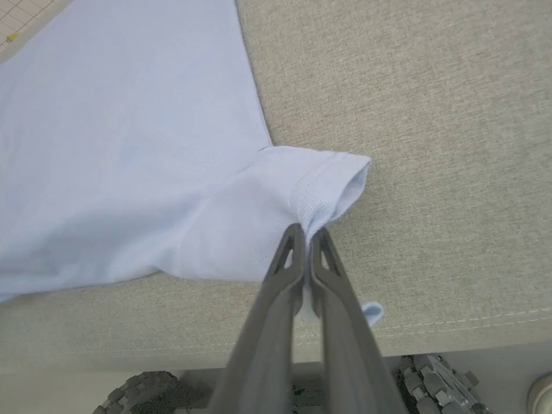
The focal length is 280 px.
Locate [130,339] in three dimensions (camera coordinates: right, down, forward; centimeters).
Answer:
(-12.1, 11.1, 24.6)

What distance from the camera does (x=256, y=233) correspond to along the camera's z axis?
134 millimetres

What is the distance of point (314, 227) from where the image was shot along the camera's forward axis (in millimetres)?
102

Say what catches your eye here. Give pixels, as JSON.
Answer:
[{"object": "knobbly tyre", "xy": [141, 390]}]

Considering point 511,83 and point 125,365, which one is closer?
point 511,83

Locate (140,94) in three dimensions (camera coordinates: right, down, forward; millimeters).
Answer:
(-108, -90, 236)

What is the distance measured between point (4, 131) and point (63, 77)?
11.5cm

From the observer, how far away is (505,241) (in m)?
0.133

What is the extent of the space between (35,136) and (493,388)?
2.092ft

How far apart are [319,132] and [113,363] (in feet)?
0.875

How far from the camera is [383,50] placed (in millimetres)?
166

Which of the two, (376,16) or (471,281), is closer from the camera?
(471,281)

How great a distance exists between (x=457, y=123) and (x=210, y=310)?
0.197 meters

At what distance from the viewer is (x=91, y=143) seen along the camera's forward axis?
0.250m

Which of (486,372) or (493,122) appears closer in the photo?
(493,122)

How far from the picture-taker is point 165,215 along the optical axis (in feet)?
0.644

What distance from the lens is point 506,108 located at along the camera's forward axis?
0.137 m

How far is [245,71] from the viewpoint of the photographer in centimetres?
20.3
